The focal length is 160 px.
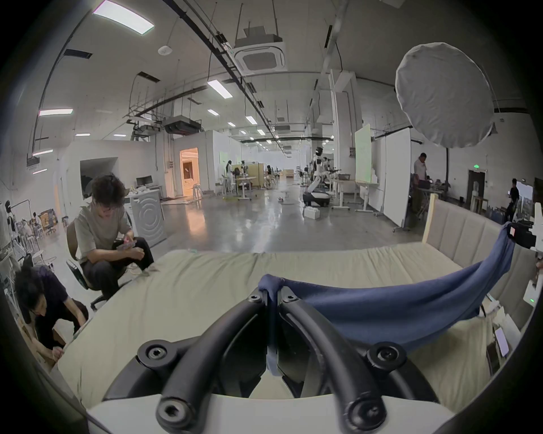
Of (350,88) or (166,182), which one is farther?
(166,182)

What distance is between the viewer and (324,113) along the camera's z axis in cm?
564.2

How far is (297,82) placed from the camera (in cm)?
473.8

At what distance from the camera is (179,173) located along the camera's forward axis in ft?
20.81

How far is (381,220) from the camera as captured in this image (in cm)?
285.2

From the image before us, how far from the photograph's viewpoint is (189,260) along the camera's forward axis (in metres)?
0.90

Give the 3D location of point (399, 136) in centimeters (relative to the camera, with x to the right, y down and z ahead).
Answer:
(225.3, -143.5, 201.9)

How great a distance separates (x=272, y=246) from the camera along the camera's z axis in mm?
2126

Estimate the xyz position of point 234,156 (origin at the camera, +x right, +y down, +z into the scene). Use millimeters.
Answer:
(-1718, -2828, 6998)

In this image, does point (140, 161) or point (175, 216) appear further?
point (140, 161)

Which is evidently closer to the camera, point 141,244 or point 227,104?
point 141,244

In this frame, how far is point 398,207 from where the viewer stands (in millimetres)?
2315

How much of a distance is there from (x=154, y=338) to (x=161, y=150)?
7.47 m

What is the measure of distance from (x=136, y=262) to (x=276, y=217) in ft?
9.01

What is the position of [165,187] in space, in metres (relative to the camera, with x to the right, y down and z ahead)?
(-4.590, -1.304, 5.909)

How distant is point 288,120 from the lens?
7072 mm

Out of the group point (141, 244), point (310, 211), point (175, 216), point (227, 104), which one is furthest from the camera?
point (227, 104)

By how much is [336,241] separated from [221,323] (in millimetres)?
2282

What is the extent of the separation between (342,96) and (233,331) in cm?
676.9

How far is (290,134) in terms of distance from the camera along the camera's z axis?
22.462 ft

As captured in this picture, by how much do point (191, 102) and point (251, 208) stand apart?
17.894 feet

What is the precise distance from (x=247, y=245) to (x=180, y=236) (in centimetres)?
130.8

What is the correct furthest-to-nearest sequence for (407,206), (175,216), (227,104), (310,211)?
1. (227,104)
2. (175,216)
3. (310,211)
4. (407,206)
